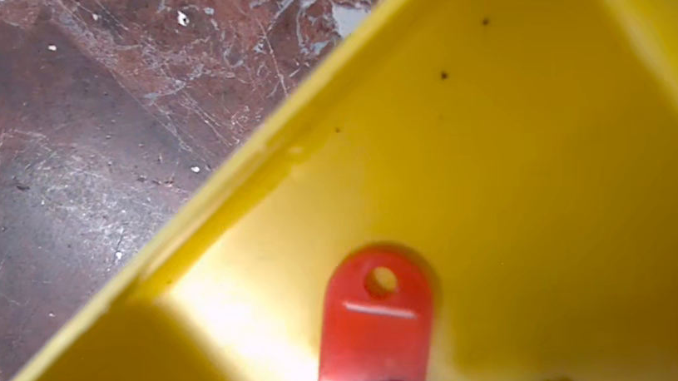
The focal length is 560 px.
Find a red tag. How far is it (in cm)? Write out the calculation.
Position in the image: (378, 292)
Opposite edges: (320, 350), (427, 361)
Apparent size = √((427 - 320)² + (361 - 350)²) = 108 px
True size ≈ 2.2 cm
Distance from the camera = focal length · true size / apparent size = 560 · 2.2 / 108 = 11.4 cm
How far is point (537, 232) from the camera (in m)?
0.11
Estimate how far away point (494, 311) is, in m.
0.11
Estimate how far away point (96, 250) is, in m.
0.28
